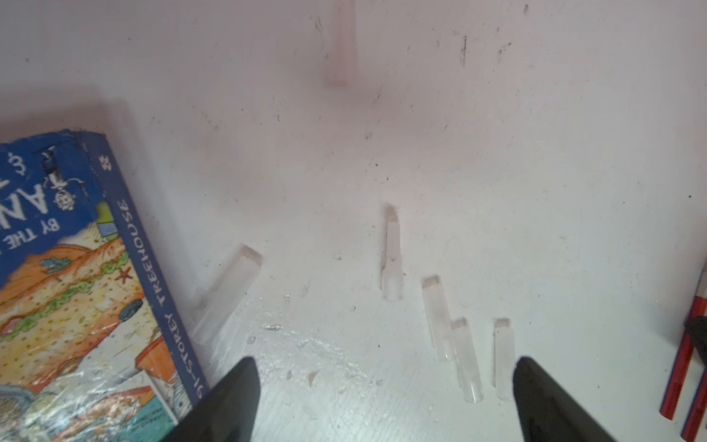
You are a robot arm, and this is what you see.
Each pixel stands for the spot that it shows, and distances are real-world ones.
> How far is pixel (113,309) located from pixel (201,106)? Use a full sentence.
The 3D distance between pixel (113,309) and pixel (201,106) comes to 90 millimeters.
> camera to pixel (188,67) distance pls
Use a full sentence.
Pixel (188,67) has a depth from the camera of 158 millimeters.
> How far apart are pixel (665,74) and pixel (20,106) in real space, point to point? Use a full sentence.
The real-world distance between pixel (665,74) and pixel (20,106) is approximately 390 millimeters.
> Distance of pixel (665,74) from the lens? Use a full sentence.
Seen from the camera, pixel (665,74) lies at a depth of 218 millimeters.
> How much distance separates the camera from pixel (20,106)? Use a full sentence.
The depth of pixel (20,106) is 148 millimeters.
> Let me know the depth of pixel (113,309). Use a full sentence.
Seen from the camera, pixel (113,309) lies at a depth of 142 millimeters.
> Depth comparison between pixel (597,410) and pixel (201,106): which is farther? Use a full sentence.
Of pixel (597,410) and pixel (201,106), the camera is farther from pixel (597,410).
> Next, the distance between pixel (188,67) and pixel (597,410). Use a full sentence.
Measured in 3D, the distance from pixel (188,67) to pixel (597,410) is 337 millimeters.
